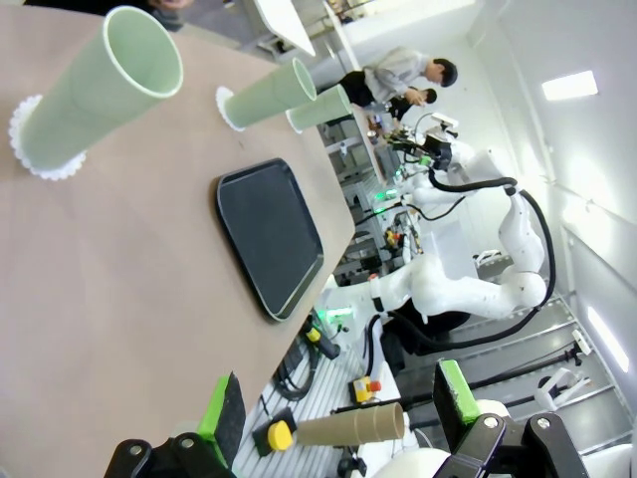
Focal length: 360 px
(1) Estimate how far from the lens the surface at (509, 152) is.
Solution: about 4.74 meters
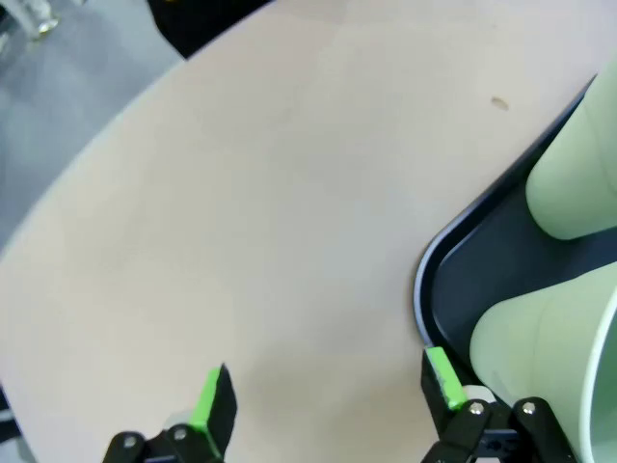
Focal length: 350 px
(2) Estimate how far from the lens the surface at (63, 151) is.
Solution: about 1.46 meters
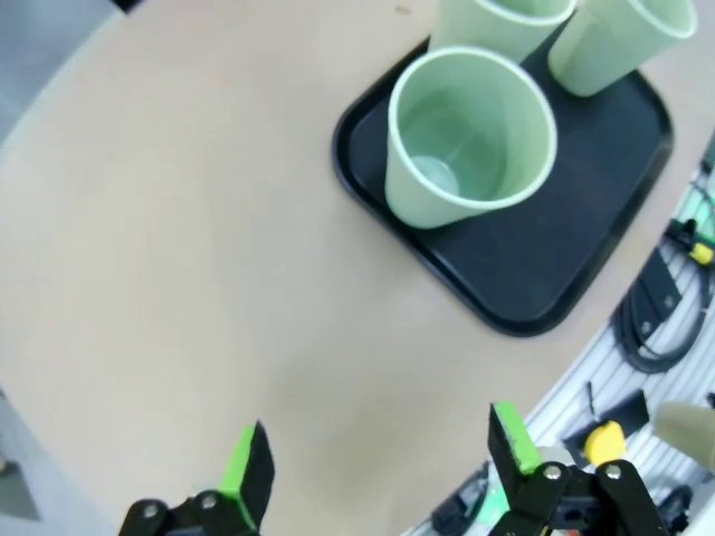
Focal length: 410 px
(3) Estimate how far from the lens the surface at (35, 305) is.
Solution: about 0.33 meters
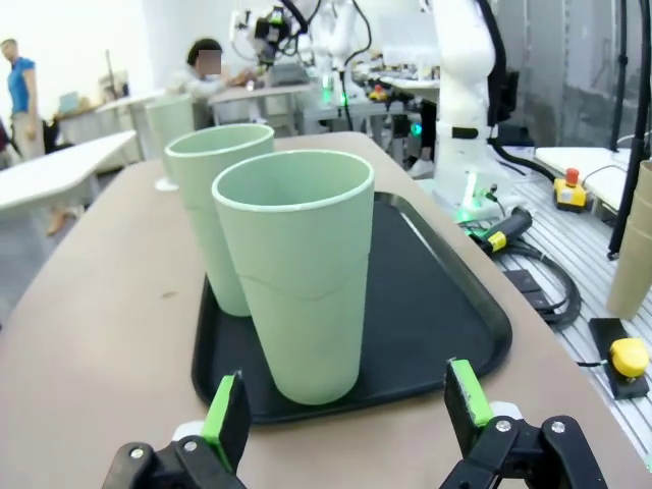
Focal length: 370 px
(4) Estimate how far from the lens the surface at (471, 146) is.
Solution: about 0.72 meters
